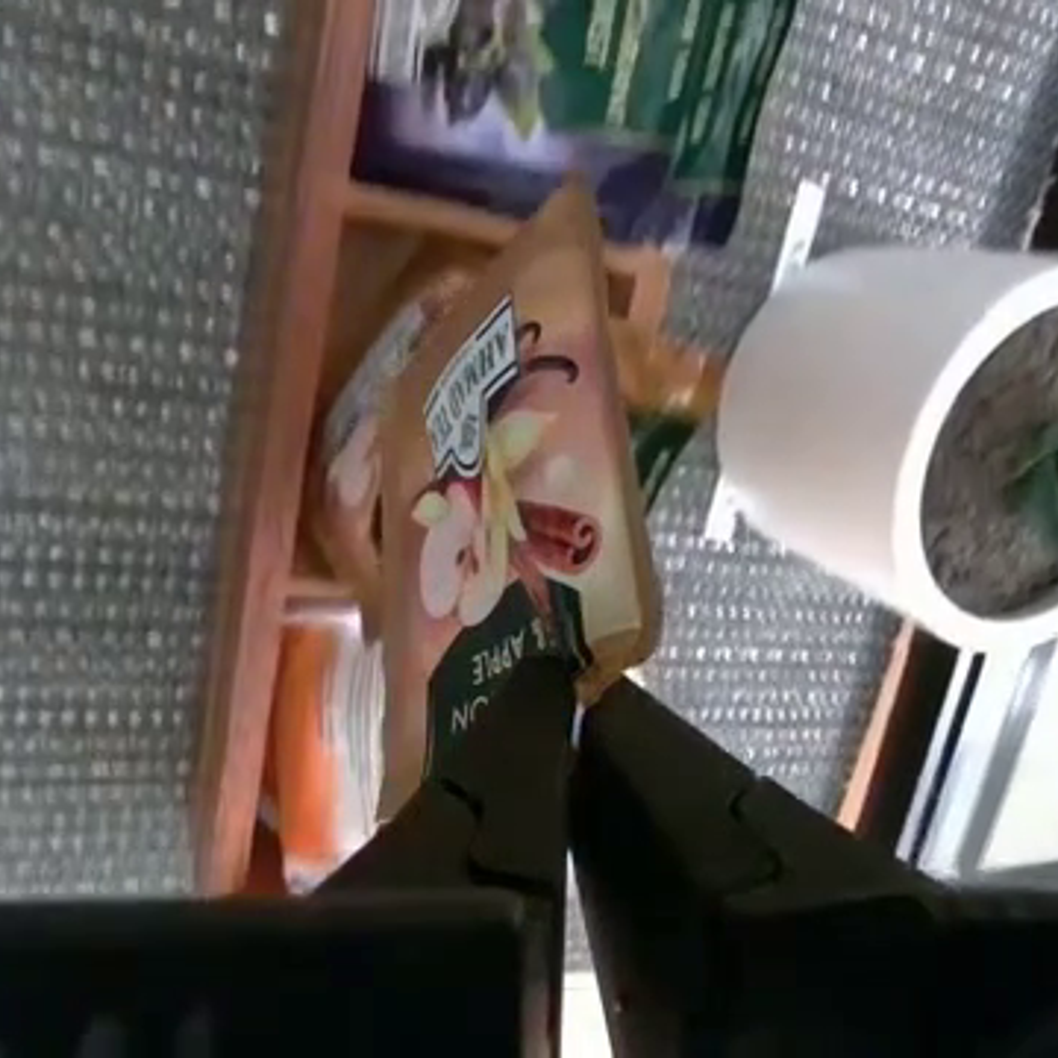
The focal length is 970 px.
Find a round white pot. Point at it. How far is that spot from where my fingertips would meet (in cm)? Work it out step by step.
Where the fingertips would meet: pixel (575, 694), depth ≈ 10.9 cm
Round white pot: pixel (868, 339), depth ≈ 22.5 cm
Ahead = object depth − fingertip depth = 22.5 − 10.9 = 11.6 cm
Right of the fingertips ≈ 8.0 cm
Down from the fingertips ≈ -6.3 cm
Total distance = √(ahead² + right² + down²) = √(11.6² + 8.0² + (-6.3)²) = 15.4 cm
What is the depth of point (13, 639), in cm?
22.0
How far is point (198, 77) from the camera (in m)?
0.198
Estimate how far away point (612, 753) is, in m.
0.081
